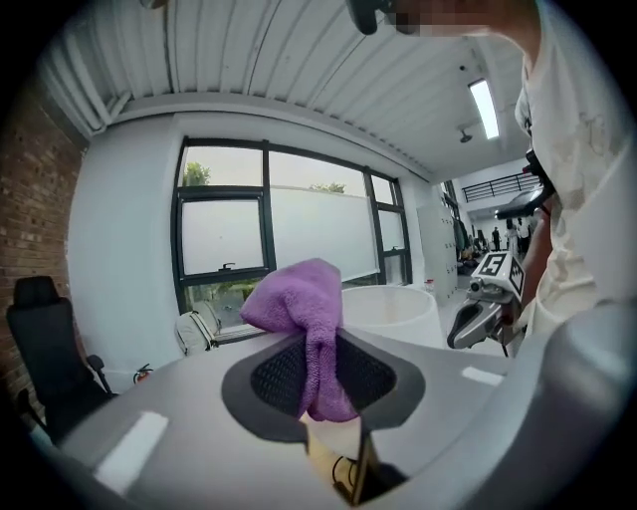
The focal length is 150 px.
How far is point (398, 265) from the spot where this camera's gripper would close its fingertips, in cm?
302.6

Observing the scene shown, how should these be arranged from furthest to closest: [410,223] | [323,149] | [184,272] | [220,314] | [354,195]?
1. [410,223]
2. [354,195]
3. [323,149]
4. [220,314]
5. [184,272]

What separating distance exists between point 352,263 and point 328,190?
1070 mm

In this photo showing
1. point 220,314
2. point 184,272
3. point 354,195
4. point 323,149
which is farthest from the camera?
point 354,195

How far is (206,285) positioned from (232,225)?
0.650m

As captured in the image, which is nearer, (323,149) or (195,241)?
(195,241)

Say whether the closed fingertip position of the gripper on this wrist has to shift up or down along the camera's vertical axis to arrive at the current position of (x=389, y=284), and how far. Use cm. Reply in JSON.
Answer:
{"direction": "down", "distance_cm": 47.8}

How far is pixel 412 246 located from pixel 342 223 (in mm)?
1654

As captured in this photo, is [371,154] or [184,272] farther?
[371,154]

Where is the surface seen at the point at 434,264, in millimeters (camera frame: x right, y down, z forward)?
(2083, 170, 2276)

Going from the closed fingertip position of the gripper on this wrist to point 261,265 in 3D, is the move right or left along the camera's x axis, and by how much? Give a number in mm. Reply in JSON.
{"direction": "left", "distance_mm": 583}

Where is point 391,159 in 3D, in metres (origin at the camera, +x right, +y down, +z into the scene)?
(1.302, -1.675, 2.220)

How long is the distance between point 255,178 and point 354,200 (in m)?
1.443

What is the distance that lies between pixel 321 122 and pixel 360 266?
198.7 cm

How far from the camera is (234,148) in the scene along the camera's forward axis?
1384 mm

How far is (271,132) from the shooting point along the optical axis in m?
1.398

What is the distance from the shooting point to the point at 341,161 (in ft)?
6.839

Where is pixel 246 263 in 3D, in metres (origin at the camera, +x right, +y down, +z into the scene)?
(-0.706, 0.085, 1.403)

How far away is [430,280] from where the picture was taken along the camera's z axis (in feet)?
7.474

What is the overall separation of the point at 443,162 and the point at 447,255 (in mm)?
2126

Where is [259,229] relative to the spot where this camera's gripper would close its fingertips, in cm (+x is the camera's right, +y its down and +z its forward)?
(-61.1, -31.6, 137.2)

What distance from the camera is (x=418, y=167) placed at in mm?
2604

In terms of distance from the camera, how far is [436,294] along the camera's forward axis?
223.5 centimetres

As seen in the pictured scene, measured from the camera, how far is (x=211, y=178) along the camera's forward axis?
50.14 inches

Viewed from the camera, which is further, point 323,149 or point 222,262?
point 323,149

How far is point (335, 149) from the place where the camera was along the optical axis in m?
1.842

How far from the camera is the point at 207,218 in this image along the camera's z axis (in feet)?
4.056
